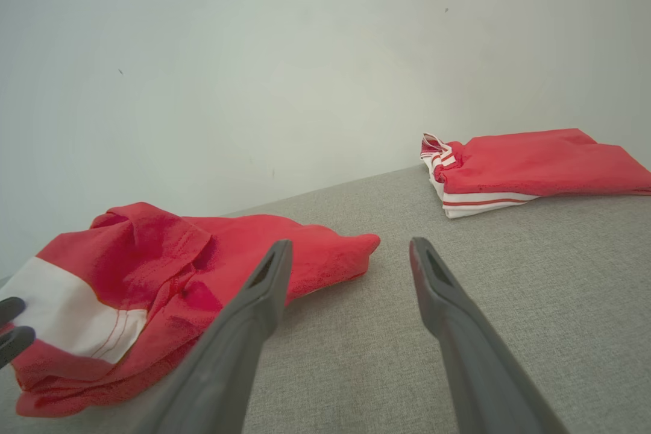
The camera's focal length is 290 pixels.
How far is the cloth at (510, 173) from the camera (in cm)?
28.2
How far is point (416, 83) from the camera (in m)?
0.551
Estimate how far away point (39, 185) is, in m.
0.579
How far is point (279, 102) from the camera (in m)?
0.548
